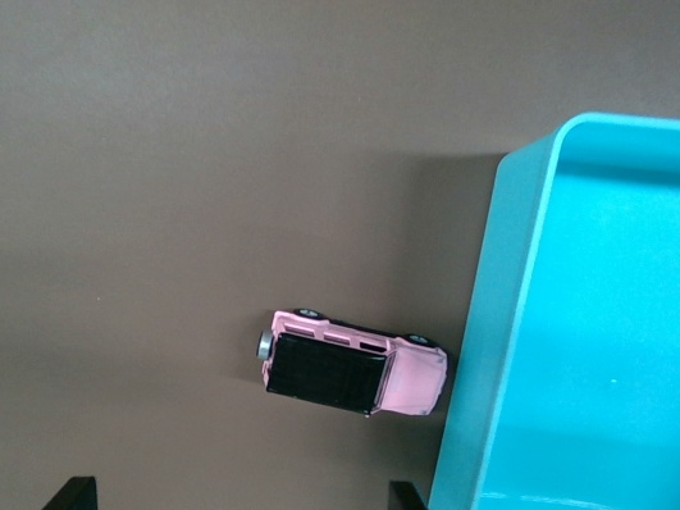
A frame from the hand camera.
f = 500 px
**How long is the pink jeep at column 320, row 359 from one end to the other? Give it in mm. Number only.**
125

